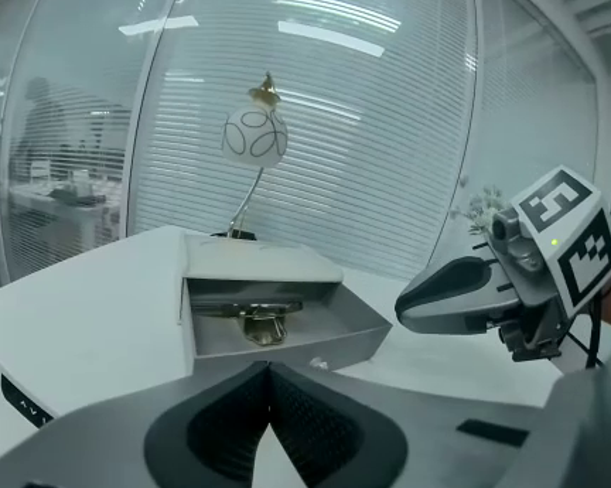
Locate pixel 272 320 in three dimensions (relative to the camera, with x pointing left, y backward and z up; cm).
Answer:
(4.0, -25.7, -9.7)

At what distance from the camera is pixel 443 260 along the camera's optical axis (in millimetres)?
204

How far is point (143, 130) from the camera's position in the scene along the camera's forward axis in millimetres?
544

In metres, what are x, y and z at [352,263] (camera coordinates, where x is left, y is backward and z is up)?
(-0.157, -0.709, -0.064)

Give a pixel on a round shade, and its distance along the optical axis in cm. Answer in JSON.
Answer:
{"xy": [255, 136], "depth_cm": 33.7}

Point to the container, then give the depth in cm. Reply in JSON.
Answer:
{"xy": [354, 347], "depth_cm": 23.1}

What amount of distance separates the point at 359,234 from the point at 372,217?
0.067 meters

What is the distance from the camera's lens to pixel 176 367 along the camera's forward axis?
16.3 cm

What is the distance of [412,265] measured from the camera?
72.9cm

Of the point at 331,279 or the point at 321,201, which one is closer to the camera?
the point at 331,279

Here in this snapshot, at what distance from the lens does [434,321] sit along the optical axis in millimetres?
163

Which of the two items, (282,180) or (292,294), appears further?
(282,180)

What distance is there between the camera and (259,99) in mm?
360

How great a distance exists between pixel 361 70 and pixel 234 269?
2.293 ft

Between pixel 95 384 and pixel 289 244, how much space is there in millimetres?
597

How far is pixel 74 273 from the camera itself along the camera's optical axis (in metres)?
0.220

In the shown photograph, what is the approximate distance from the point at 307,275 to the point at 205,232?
19.11 inches

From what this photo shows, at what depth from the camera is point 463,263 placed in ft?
0.615

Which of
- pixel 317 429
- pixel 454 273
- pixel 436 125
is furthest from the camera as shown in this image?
pixel 436 125
